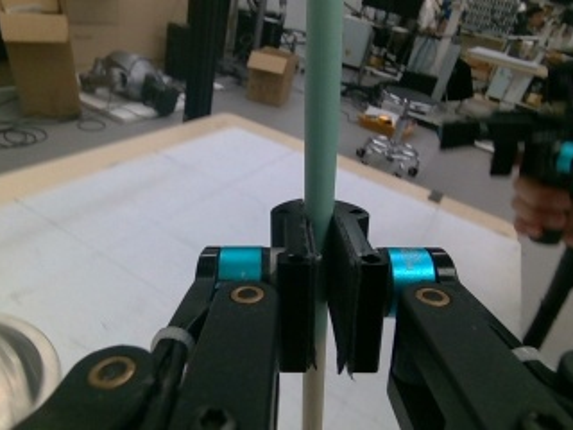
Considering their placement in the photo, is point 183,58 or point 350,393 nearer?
point 350,393

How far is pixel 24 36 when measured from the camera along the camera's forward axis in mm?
1766

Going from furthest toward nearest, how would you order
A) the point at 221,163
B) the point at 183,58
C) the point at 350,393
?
the point at 183,58
the point at 221,163
the point at 350,393

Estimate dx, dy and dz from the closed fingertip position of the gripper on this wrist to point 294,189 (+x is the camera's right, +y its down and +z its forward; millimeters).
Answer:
(4, -45, 444)

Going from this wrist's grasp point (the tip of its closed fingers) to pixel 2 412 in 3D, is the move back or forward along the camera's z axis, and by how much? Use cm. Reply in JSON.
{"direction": "forward", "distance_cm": 11.0}

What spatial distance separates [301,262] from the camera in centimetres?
7.8

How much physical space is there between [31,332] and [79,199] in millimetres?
190

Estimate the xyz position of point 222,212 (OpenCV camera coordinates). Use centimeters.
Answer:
(-7.7, -0.3, 46.7)

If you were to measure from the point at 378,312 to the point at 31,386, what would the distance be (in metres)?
0.258

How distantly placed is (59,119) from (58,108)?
2.34 inches

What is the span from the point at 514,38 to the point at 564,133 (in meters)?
3.853

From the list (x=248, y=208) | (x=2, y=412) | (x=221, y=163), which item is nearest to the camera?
(x=2, y=412)

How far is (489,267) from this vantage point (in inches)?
19.11

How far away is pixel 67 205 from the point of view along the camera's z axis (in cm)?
41.5

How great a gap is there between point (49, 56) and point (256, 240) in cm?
205.6

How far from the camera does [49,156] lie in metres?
1.772

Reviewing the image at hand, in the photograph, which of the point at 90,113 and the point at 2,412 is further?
the point at 90,113

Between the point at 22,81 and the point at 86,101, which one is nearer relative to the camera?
the point at 22,81

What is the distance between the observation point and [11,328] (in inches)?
10.73

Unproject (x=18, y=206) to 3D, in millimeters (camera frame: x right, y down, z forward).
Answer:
(-279, -8, 396)

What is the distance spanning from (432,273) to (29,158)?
2.047m

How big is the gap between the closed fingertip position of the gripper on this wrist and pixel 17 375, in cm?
24.2

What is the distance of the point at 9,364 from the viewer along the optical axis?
0.816 feet

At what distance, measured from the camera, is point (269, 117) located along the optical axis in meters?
2.912

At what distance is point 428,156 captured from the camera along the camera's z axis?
2.958m

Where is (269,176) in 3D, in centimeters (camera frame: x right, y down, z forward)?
(-2.5, -5.7, 57.5)

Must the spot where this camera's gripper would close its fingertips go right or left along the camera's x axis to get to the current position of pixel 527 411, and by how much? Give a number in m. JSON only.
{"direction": "right", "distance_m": 0.022}
